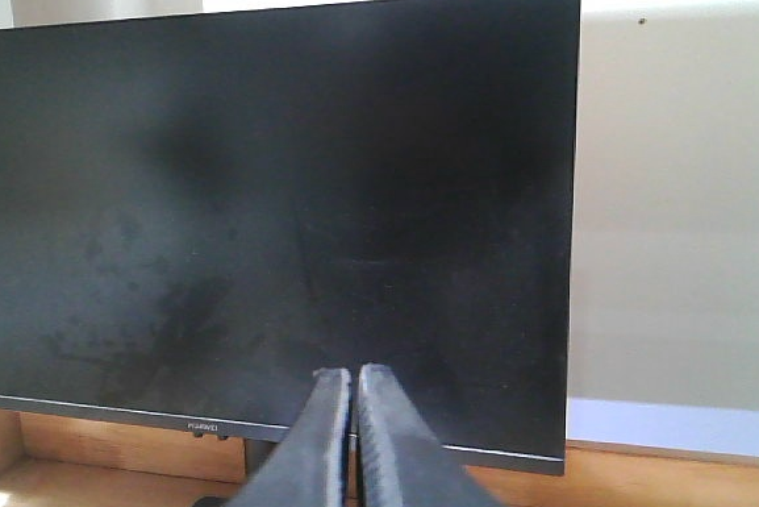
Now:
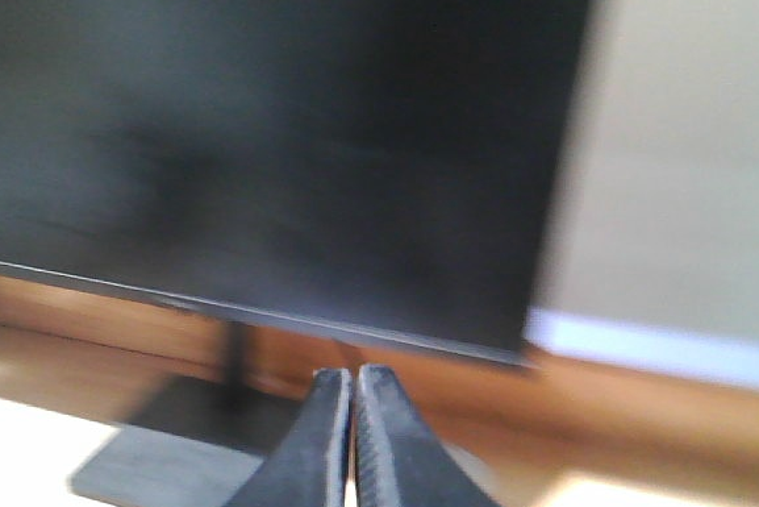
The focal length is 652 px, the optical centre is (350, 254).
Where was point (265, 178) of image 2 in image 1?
[274, 295]
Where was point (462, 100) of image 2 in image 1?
[454, 206]
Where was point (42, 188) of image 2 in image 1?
[64, 324]
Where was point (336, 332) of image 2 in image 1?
hidden
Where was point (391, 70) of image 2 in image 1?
[384, 184]
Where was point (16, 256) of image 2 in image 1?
[41, 391]
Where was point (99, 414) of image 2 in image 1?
out of view
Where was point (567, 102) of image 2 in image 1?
[555, 198]
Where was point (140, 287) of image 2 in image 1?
[161, 413]
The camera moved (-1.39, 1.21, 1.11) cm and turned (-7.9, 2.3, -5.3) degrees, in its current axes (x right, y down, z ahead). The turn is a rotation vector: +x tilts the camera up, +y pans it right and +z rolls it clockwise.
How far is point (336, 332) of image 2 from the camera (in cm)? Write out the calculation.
Same point in image 1: hidden, so can't triangulate
Estimated depth ≈ 49.2 cm
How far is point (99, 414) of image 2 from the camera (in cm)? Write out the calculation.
Same point in image 1: out of view, so can't triangulate
Estimated depth ≈ 62.7 cm
